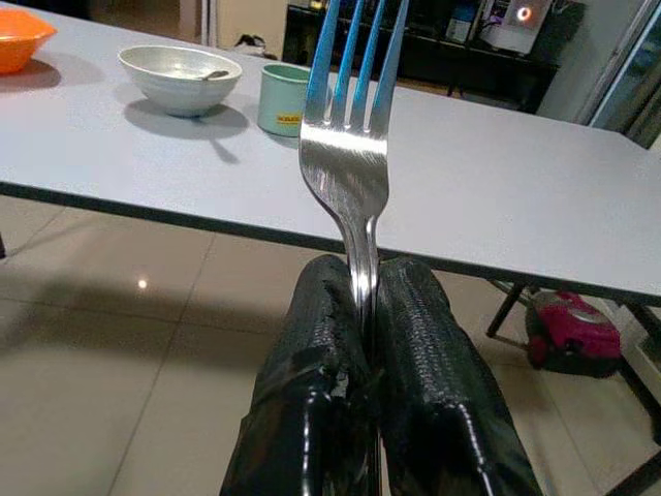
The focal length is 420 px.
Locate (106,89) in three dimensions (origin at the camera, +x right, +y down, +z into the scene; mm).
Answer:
(-308, -216, 580)

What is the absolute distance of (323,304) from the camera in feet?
0.226

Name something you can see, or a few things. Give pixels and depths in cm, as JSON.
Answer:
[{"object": "fork", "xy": [351, 133], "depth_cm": 11.6}]

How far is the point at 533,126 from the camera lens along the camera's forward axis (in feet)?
2.920

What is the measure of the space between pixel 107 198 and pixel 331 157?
31.4 cm

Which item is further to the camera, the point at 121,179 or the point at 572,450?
the point at 572,450

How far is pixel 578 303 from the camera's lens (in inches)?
50.54

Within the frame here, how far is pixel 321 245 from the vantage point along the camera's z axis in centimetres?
37.4

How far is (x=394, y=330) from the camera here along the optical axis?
70mm

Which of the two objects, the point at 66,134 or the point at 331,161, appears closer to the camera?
the point at 331,161

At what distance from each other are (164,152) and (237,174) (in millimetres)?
87

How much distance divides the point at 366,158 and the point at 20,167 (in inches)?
15.49

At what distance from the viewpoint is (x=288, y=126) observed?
55.1cm

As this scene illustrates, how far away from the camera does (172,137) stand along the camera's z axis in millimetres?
492

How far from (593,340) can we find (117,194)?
4.303 feet

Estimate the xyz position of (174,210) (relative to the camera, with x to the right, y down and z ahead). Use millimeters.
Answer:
(-136, -30, 368)

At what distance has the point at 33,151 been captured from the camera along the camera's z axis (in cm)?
40.9

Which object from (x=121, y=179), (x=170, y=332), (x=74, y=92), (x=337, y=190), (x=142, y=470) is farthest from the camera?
(x=170, y=332)
